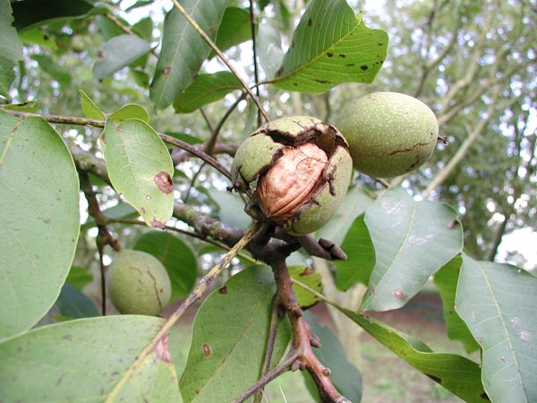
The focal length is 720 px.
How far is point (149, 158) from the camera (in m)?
0.28
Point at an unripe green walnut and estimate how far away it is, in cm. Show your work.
Position in the image: (294, 172)
Opposite edges: (231, 173), (351, 172)
Size in pixels = sqrt((351 - 231)^2 + (173 - 172)^2) = 120 px
Real size: about 4.7 cm
Depth = focal length * real size / size in pixels = 720 * 4.7 / 120 = 28.2 cm
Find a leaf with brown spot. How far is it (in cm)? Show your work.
Position in the image: (140, 168)
Opposite edges: (119, 122), (164, 225)
Size in pixels = sqrt((164 - 119)^2 + (225 - 122)^2) = 112 px
Real size: about 4.4 cm
Depth = focal length * real size / size in pixels = 720 * 4.4 / 112 = 28.3 cm
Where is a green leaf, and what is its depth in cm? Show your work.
Position in the image: (407, 246)
Opposite edges: (379, 310), (427, 201)
Size in pixels = sqrt((427 - 379)^2 + (310 - 201)^2) = 119 px
Real size: about 5.1 cm
Depth = focal length * real size / size in pixels = 720 * 5.1 / 119 = 30.9 cm
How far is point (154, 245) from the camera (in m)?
0.44
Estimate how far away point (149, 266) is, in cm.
36.8
